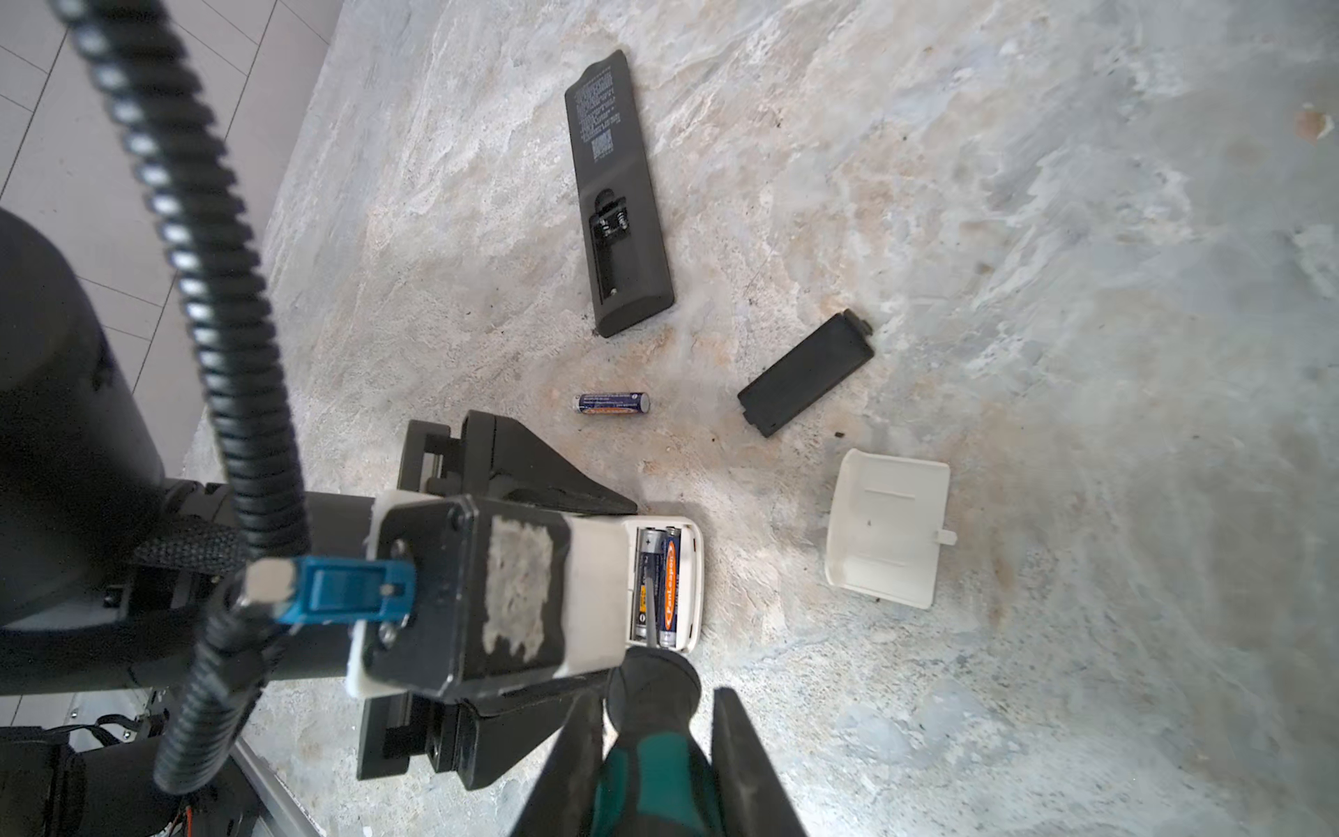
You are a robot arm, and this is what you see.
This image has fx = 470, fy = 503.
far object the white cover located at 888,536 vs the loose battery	loose battery
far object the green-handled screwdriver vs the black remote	black remote
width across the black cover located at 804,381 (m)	0.024
